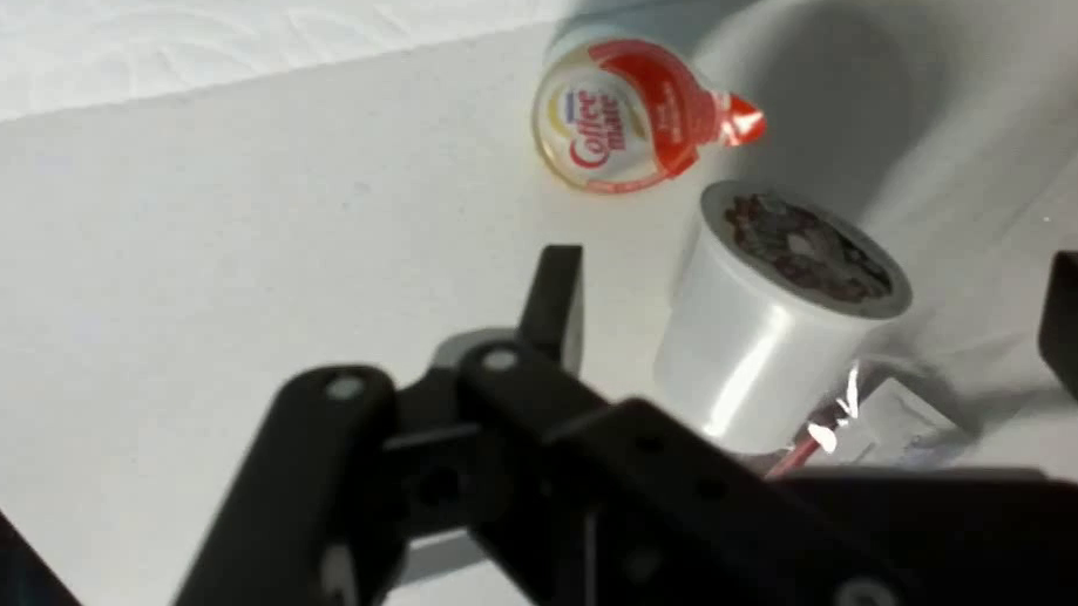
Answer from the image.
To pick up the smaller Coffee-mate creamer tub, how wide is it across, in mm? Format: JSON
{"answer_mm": 34}

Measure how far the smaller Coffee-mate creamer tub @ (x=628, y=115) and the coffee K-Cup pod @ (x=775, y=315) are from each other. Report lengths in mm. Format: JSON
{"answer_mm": 49}

